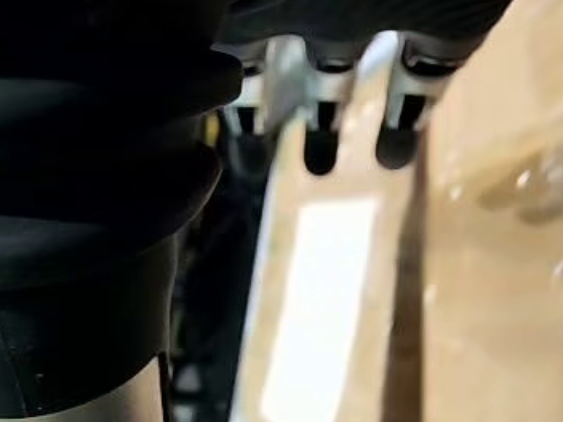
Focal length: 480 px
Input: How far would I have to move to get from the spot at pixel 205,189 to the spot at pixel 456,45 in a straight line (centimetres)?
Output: Going straight from the spot at pixel 205,189 to the spot at pixel 456,45 covers 8 cm.
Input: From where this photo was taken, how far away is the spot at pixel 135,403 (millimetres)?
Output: The estimated depth of the spot at pixel 135,403 from the camera is 86 mm.
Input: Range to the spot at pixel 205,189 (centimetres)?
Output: From the viewpoint of this photo, the spot at pixel 205,189 is 7 cm away.
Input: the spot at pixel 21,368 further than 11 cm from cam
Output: nope
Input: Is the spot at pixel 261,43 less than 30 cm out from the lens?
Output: yep
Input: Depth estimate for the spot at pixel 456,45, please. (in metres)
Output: The spot at pixel 456,45 appears at a camera distance of 0.12 m.
